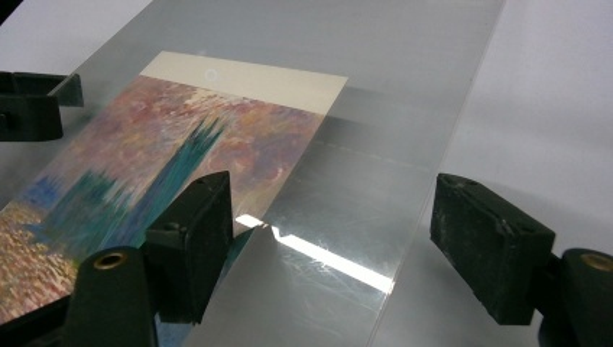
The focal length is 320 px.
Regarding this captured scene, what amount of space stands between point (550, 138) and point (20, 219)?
0.228m

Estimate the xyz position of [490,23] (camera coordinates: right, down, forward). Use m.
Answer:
(0.087, -0.070, 0.147)

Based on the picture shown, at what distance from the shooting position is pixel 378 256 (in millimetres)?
124

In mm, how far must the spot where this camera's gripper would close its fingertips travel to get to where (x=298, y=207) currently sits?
33

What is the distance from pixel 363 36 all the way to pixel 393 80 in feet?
0.121

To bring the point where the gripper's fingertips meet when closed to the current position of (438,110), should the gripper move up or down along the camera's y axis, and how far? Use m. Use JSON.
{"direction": "up", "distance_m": 0.034}

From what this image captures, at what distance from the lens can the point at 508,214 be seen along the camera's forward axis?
0.068 meters

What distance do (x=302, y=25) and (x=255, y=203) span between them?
135 mm

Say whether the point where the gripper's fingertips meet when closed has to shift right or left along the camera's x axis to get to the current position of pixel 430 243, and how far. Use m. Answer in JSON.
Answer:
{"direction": "right", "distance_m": 0.039}

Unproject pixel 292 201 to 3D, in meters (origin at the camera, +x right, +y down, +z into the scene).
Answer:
(-0.006, 0.013, 0.144)

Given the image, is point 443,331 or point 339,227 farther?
point 339,227

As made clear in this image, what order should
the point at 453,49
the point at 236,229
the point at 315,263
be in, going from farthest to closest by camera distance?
1. the point at 453,49
2. the point at 315,263
3. the point at 236,229

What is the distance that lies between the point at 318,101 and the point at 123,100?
0.117 metres

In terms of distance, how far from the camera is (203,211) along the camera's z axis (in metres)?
0.072

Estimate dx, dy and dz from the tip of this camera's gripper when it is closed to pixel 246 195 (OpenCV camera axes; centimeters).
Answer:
(-3.0, 0.2, 0.1)

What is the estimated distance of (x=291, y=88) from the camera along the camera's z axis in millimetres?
139

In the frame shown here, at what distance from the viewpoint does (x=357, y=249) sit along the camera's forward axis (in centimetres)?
12.7

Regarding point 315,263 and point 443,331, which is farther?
point 315,263

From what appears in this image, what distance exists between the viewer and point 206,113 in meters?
0.146

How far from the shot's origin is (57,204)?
0.466 ft

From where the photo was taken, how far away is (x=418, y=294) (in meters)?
0.114

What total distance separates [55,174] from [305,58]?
144 millimetres

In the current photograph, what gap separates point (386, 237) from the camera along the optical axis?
12.6cm

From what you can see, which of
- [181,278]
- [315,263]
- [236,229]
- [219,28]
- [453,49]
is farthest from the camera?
[219,28]

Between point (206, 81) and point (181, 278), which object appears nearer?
point (181, 278)

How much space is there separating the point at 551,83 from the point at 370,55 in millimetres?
80

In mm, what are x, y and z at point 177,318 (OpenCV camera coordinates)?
(-28, 32, 68)
